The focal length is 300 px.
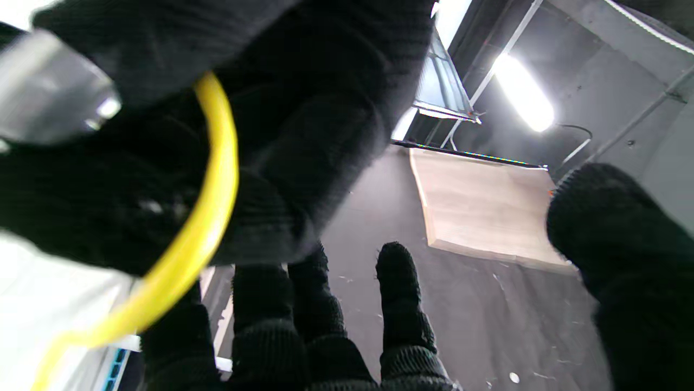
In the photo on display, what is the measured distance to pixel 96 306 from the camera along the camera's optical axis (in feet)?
0.924

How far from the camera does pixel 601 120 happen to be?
259.2 cm

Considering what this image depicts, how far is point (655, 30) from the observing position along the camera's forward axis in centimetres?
215.5

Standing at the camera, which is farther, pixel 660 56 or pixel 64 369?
pixel 660 56

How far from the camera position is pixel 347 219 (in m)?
0.808

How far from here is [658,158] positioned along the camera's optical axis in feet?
6.325

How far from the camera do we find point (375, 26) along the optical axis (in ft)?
0.258

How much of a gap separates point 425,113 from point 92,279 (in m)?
1.710

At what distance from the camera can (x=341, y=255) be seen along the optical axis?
0.723 meters

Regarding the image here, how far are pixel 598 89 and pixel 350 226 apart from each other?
3.229 m

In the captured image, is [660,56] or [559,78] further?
[559,78]

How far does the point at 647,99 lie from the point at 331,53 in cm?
318.7

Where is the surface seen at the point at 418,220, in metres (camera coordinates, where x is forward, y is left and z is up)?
(0.862, -0.221, -0.068)

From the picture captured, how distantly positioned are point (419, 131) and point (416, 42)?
5058mm

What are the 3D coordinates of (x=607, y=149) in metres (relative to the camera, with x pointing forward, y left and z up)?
(2.412, -2.184, 0.393)

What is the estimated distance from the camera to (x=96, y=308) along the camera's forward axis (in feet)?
0.925

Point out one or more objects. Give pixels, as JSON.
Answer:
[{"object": "thick yellow strand", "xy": [212, 218]}]

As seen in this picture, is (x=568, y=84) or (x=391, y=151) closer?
(x=391, y=151)
